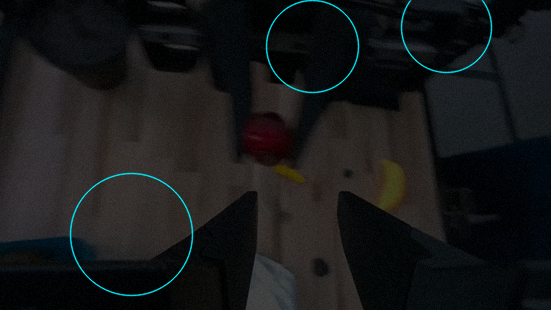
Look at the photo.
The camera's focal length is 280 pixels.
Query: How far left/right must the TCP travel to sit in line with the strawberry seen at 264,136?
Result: Left by 1.5 cm.
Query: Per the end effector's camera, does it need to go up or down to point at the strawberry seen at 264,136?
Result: Up.
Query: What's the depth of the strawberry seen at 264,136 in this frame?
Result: ~11.7 cm.
